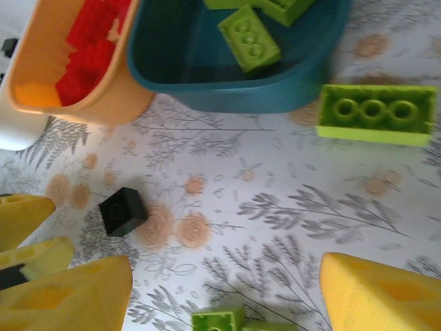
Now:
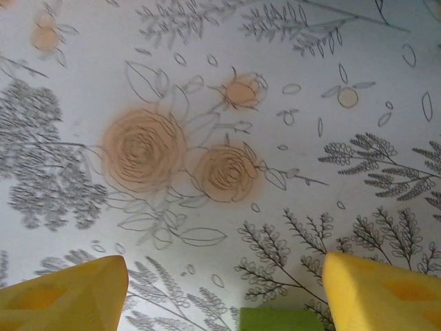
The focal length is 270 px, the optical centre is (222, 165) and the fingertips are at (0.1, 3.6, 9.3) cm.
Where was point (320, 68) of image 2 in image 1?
[231, 163]
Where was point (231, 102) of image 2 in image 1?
[190, 192]
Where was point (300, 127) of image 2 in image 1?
[225, 197]
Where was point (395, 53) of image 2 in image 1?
[269, 144]
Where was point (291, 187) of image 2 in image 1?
[225, 232]
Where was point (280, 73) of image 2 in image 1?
[211, 170]
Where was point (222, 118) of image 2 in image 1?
[187, 201]
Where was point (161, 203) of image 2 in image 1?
[163, 253]
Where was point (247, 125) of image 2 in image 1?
[199, 203]
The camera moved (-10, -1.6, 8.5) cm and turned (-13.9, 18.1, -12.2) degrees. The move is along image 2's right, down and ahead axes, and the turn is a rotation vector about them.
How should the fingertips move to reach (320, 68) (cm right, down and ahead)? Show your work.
Match in image 1: (231, 163)
Lens distortion: small
Corrected for the turn = (231, 163) rotated by (13.9, -18.1, 12.2) degrees = (150, 87)
Shift in x = 150 - 320 = -170 px
Pixels from centre = 150 - 222 = -72 px
Depth = (focal length · move right - pixels from centre · move ahead) / shift = (270 · (-10) - (-72) · 8.5) / (-170) = (-2700 - (-612)) / (-170) = -2088 / (-170) = 12.3 cm
Right of the camera = (x - centre x) · depth / focal length = (320 - 222) · 12.3 / 270 = 4.5 cm
Down from the camera = (y - centre y) · depth / focal length = (68 - 165) · 12.3 / 270 = -4.4 cm
Offset = (right, down, depth) - fingertips = (4.5, -4.4, 12.3) - (0.1, 3.6, 9.3) = (4.4, -8.0, 3.0) cm
Between the fingers? no
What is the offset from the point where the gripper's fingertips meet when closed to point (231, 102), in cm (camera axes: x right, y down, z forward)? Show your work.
Match in image 1: (190, 192)
Lens distortion: small
Corrected for the turn = (190, 192) rotated by (13.9, -18.1, 12.2) degrees = (98, 107)
Shift in x = 98 - 231 = -133 px
Pixels from centre = 98 - 222 = -124 px
Depth = (focal length · move right - pixels from centre · move ahead) / shift = (270 · (-10) - (-124) · 8.5) / (-133) = (-2700 - (-1054)) / (-133) = -1646 / (-133) = 12.4 cm
Right of the camera = (x - centre x) · depth / focal length = (231 - 222) · 12.4 / 270 = 0.4 cm
Down from the camera = (y - centre y) · depth / focal length = (102 - 165) · 12.4 / 270 = -2.9 cm
Offset = (right, down, depth) - fingertips = (0.4, -2.9, 12.4) - (0.1, 3.6, 9.3) = (0.3, -6.5, 3.1) cm
Between the fingers? no
